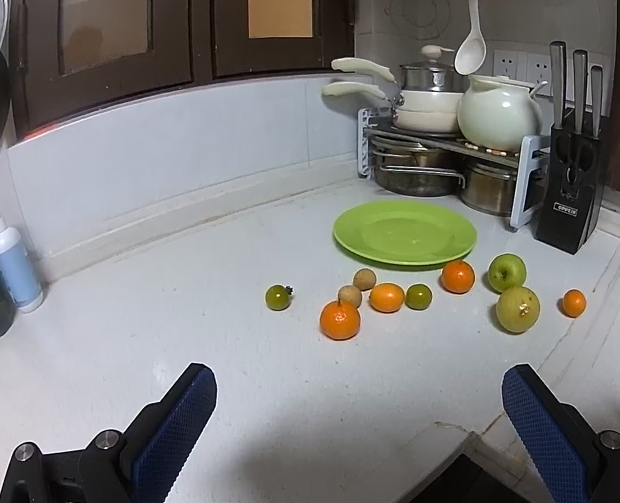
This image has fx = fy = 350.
Operator: Depth reading at the point at (x=517, y=282)? Round it.
Robot: Depth: 36 centimeters.
Operator: how far away is the point at (x=89, y=373) from the empty plate @ (x=404, y=235)
Round it.
Robot: The distance is about 47 centimeters.
Operator: What's the range from the camera to the empty plate @ (x=404, y=235)? Round it.
Robot: Close to 53 centimeters.
Operator: What distance is there between the point at (x=347, y=4) and the point at (x=467, y=421)? Round it.
Robot: Around 87 centimeters.
Operator: i need the depth for the point at (x=467, y=421)
Round it.
Robot: I'd say 24 centimeters.
Operator: From the camera's point of view, is the point at (x=221, y=255) or the point at (x=89, y=373) farther away?
Robot: The point at (x=221, y=255) sits farther back.
Operator: Which object has the greater depth, the point at (x=347, y=4) or the point at (x=478, y=177)?
Robot: Probably the point at (x=347, y=4).
